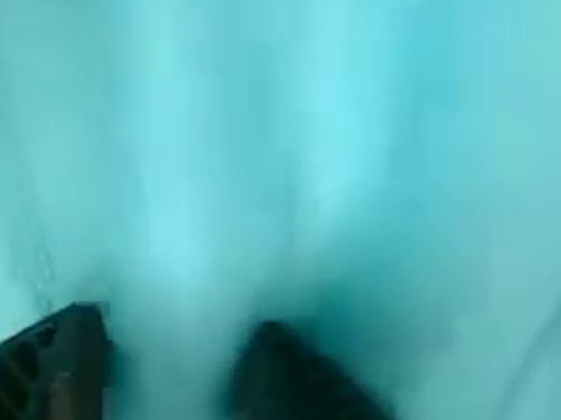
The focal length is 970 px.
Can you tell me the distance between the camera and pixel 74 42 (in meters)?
0.104

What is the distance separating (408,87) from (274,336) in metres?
0.035

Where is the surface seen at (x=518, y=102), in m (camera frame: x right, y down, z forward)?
(0.026, -0.012, 0.111)

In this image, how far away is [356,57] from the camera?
10.7 centimetres

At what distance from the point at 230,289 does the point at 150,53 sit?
0.032 m

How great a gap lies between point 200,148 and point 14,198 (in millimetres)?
23

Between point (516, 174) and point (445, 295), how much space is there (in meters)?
0.018

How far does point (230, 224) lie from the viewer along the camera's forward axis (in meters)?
0.116

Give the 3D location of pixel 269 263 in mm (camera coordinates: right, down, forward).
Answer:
(-1, 6, 119)

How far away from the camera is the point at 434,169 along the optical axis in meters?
0.115

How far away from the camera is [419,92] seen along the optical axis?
0.110 metres

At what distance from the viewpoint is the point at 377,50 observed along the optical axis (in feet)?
0.352

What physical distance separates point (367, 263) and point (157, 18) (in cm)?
4.0

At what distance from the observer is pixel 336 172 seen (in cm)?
11.4

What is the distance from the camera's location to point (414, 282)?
12.2 centimetres

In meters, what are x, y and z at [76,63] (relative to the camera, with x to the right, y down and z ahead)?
(-0.022, -0.016, 0.106)

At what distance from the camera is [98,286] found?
121 mm
